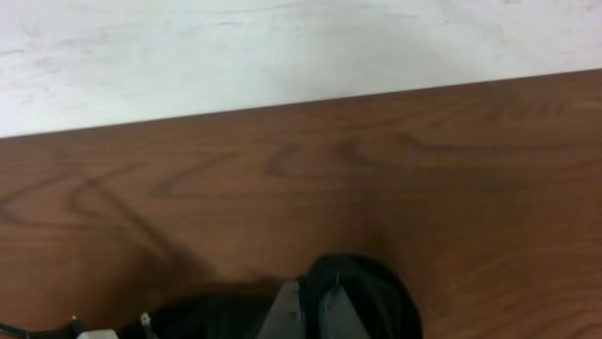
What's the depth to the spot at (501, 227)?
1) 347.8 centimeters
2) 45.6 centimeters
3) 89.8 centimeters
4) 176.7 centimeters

2

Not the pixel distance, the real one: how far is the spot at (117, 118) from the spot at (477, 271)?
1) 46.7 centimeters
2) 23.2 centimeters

1

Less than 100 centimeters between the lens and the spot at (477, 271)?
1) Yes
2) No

1

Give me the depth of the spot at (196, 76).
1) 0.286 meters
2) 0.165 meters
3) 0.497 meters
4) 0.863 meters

3

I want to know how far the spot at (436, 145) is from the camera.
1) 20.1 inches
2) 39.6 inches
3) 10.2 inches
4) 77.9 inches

1

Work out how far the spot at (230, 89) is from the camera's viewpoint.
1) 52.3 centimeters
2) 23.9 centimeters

1

